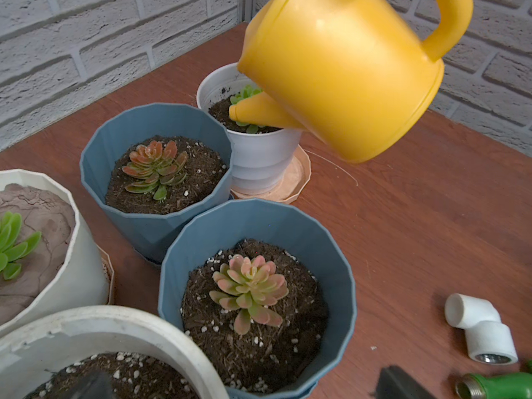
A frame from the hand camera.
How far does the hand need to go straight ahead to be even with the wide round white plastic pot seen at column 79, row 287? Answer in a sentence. The wide round white plastic pot seen at column 79, row 287 lies ahead of the gripper tips, along the gripper axis, by 0.11 m.
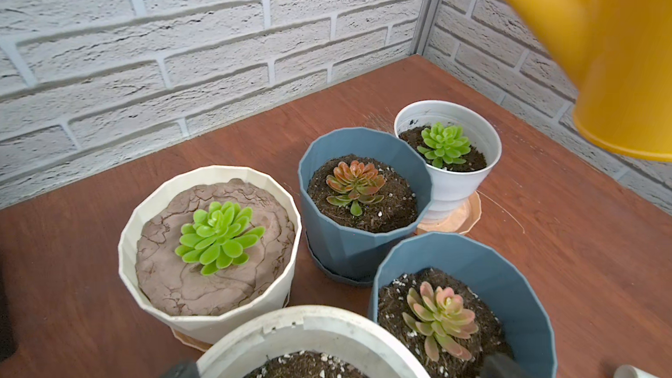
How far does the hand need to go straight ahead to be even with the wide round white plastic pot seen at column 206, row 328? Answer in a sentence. The wide round white plastic pot seen at column 206, row 328 lies ahead of the gripper tips, along the gripper axis, by 0.09 m.
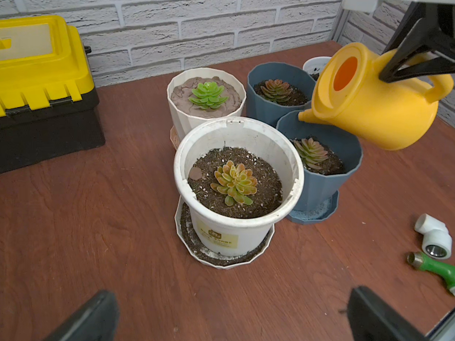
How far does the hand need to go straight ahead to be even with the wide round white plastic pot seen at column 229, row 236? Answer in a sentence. The wide round white plastic pot seen at column 229, row 236 lies ahead of the gripper tips, along the gripper axis, by 0.17 m.
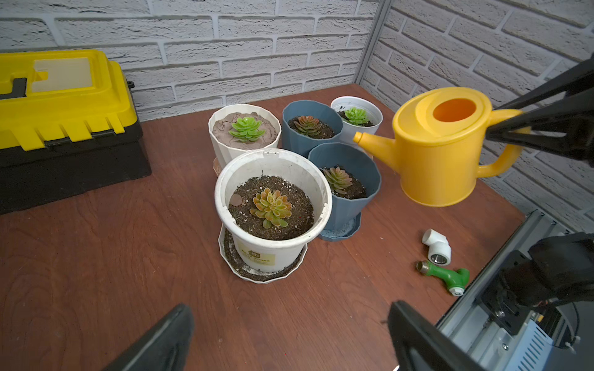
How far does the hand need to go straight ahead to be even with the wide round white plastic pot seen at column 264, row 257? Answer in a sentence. The wide round white plastic pot seen at column 264, row 257 lies ahead of the gripper tips, along the gripper axis, by 0.17 m.
